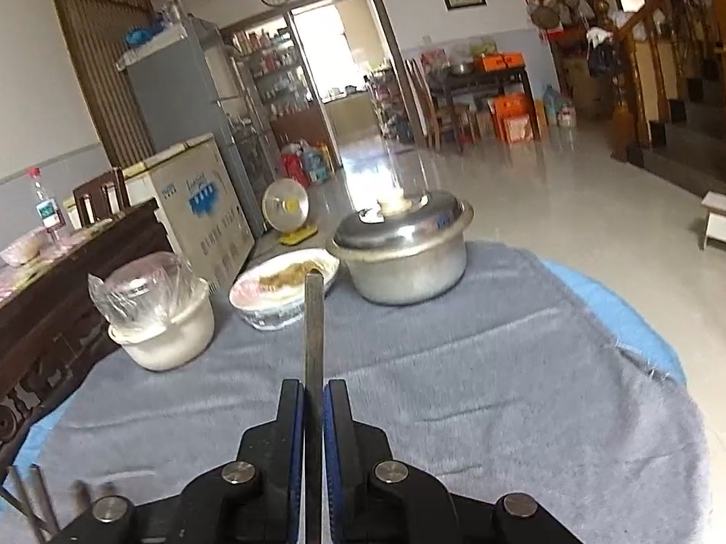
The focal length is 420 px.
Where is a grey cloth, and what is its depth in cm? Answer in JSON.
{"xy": [497, 386], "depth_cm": 37.9}
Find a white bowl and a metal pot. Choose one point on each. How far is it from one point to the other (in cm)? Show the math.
White bowl: pixel (190, 331), depth: about 60.2 cm
Metal pot: pixel (403, 249), depth: about 51.5 cm
Offset across the image: about 31.9 cm
Depth offset = 60.2 - 51.5 = 8.7 cm
Straight-line distance = sqrt(offset across the image^2 + depth offset^2) = sqrt(31.9^2 + 8.7^2) = 33.1 cm
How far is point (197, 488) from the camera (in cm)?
7.2
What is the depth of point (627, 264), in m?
1.363
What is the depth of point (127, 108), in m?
2.672
